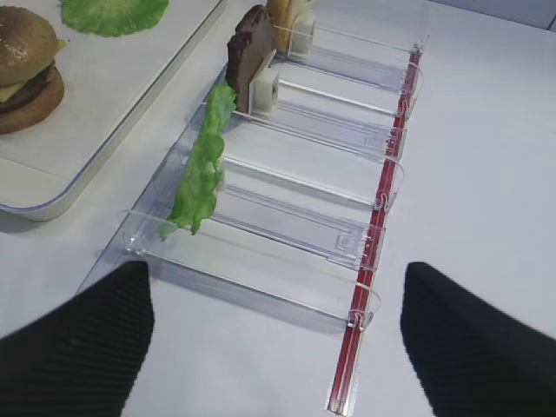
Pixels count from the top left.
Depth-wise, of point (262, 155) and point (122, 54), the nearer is point (262, 155).
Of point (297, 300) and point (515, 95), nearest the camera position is point (297, 300).
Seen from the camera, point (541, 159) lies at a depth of 40.2 centimetres.
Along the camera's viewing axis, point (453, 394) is 9.1 centimetres out.
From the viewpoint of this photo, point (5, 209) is 29.3 centimetres away.
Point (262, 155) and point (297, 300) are 13.7 centimetres apart.
